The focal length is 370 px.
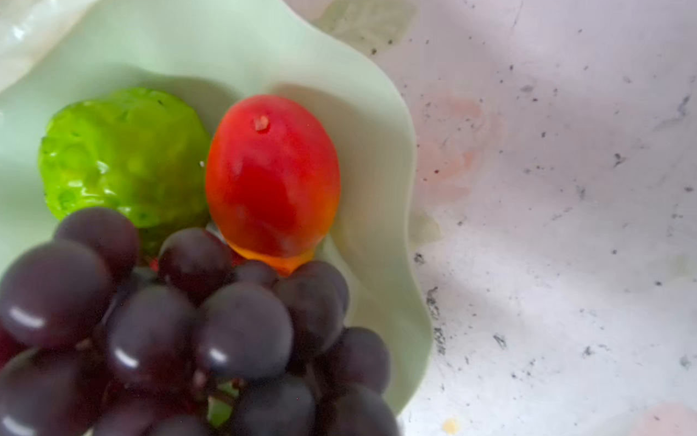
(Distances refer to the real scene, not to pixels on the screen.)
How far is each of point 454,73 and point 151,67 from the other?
12.9 centimetres

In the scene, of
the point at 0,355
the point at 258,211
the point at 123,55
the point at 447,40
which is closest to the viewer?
the point at 0,355

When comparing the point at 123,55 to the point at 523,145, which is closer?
the point at 123,55

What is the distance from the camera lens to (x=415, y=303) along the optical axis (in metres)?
0.126

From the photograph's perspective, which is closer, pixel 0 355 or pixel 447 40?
pixel 0 355

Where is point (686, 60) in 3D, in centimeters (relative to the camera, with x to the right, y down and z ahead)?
(12.3, -5.4, 16.4)

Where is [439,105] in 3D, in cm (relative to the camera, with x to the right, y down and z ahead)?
(3.8, -4.5, 17.3)

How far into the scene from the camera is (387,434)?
90 mm

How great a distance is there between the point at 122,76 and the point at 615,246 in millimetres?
219

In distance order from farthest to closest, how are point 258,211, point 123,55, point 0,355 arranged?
1. point 123,55
2. point 258,211
3. point 0,355

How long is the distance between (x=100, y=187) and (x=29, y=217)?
0.277 ft

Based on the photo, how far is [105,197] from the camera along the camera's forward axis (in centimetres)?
12.1

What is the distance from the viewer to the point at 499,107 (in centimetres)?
17.2

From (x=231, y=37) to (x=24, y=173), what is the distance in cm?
12.4

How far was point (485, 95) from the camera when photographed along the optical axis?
171 mm

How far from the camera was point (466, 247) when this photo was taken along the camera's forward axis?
0.592 ft

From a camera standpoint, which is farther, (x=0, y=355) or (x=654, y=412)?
(x=654, y=412)

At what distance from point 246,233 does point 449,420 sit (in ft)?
0.470

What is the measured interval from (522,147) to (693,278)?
82mm

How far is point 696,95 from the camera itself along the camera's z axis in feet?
0.543

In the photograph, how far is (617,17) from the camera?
0.164m

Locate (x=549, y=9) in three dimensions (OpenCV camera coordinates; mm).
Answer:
(77, -77, 165)

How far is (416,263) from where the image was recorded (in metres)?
0.184
